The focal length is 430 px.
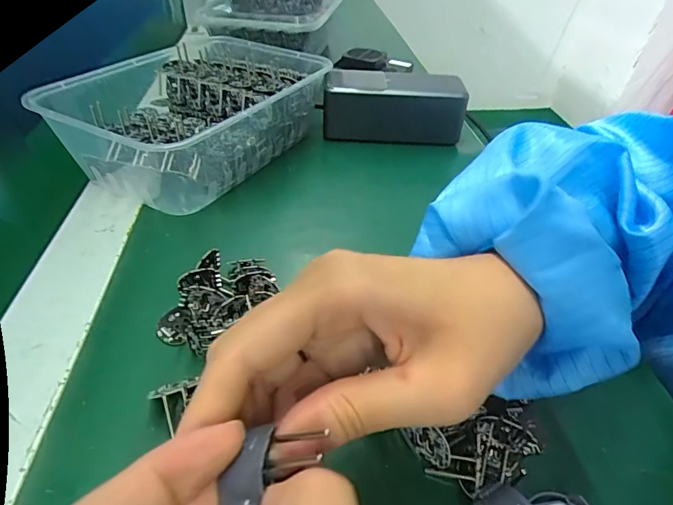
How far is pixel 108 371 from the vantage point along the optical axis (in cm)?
21.4

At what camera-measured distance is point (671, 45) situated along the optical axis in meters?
1.56

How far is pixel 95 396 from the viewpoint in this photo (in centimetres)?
20.3

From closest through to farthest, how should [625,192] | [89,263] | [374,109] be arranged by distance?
[625,192]
[89,263]
[374,109]

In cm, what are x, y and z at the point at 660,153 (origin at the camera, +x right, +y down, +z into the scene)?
(17.7, -5.4, 23.6)

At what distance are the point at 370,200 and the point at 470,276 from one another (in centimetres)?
28.3

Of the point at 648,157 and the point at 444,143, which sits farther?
the point at 444,143

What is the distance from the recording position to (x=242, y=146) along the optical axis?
33.7 centimetres

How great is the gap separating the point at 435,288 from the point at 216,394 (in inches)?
2.80

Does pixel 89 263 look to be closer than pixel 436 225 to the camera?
No

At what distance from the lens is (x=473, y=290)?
0.14 meters

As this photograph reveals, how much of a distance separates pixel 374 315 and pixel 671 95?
208.3 centimetres

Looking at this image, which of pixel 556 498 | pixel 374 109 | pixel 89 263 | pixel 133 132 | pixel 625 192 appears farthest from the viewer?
pixel 374 109

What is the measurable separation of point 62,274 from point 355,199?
0.25 meters

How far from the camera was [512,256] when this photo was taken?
15.2 cm

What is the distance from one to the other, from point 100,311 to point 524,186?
0.733 feet

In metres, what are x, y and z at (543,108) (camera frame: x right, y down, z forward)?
(1.026, -0.716, 2.148)

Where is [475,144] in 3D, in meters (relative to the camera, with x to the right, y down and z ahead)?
(0.132, -0.103, 0.413)

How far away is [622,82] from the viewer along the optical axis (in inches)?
66.57

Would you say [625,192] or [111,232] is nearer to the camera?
[625,192]

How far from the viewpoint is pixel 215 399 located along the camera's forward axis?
4.70 inches

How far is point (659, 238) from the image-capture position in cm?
20.6
